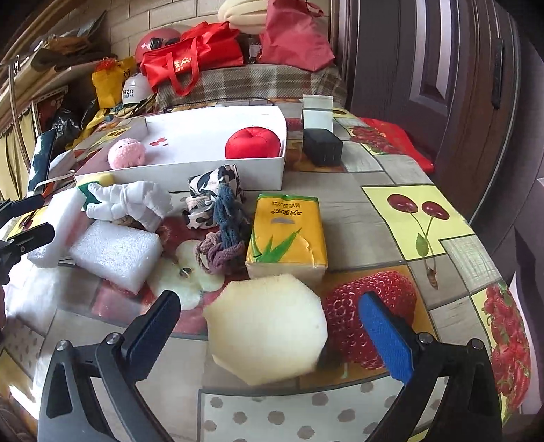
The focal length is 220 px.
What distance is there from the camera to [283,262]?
4.99 inches

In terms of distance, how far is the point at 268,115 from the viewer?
389 mm

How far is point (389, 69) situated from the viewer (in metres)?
0.562

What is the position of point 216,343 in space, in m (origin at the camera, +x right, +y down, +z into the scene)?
(-0.027, 0.060, 0.091)

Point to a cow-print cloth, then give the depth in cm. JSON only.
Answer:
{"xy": [212, 188], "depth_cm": 17.4}

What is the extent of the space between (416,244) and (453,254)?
0.147 feet

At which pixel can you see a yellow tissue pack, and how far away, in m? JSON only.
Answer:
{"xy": [285, 231], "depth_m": 0.145}

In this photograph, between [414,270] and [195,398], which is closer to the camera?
[195,398]

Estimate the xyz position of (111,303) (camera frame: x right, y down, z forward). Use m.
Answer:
(-0.123, 0.062, 0.123)

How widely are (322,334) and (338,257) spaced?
0.254 ft

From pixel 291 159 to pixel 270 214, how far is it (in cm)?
16.2

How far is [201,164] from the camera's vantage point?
0.670ft

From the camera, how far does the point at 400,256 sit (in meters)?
0.157

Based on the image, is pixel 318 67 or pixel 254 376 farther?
pixel 318 67

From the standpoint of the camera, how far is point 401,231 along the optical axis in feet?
0.587

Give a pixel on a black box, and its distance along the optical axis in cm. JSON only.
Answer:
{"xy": [323, 146], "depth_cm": 26.2}

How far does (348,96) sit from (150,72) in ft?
2.503

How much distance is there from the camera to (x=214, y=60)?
59.1 centimetres

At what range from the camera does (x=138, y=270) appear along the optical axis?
0.133 metres

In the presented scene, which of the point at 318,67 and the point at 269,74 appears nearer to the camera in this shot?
the point at 318,67
